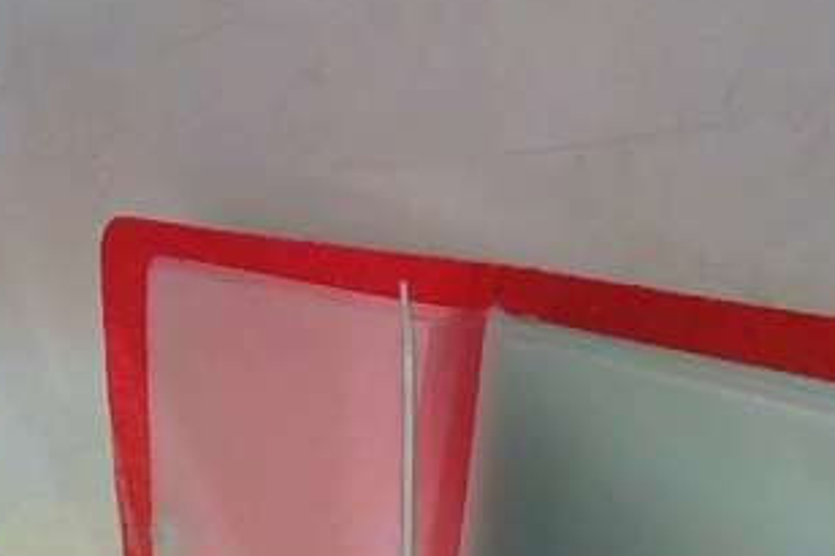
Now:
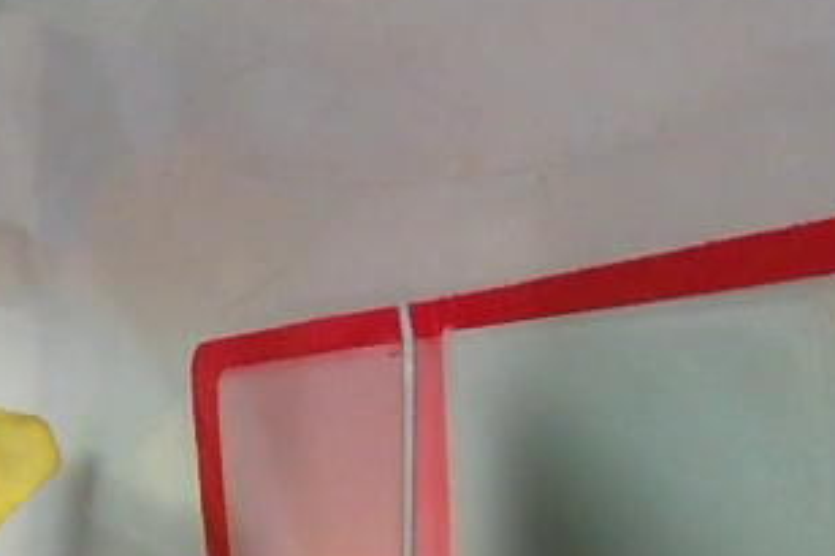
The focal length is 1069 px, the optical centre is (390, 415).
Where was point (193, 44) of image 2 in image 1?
[118, 10]
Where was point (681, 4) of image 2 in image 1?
out of view
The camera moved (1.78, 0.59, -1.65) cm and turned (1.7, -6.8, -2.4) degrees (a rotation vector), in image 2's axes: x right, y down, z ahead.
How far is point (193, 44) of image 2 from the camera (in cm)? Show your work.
In image 1: (118, 10)
Lens distortion: small
Without the rotation = (118, 10) rotated by (-1.7, 6.8, 2.4) degrees = (268, 46)
Parallax in x = 268 - 193 = 75 px
Pixels from centre = 268 - 390 = -122 px
Depth = (focal length * move right - pixels from centre * move ahead) / parallax = (1069 * 1.78 - (-122) * (-1.65)) / 75 = (1902.82 - 201.3) / 75 = 1701.52 / 75 = 22.7 cm
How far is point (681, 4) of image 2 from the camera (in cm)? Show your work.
In image 1: out of view, so can't triangulate
Depth by eye ≈ 12.6 cm
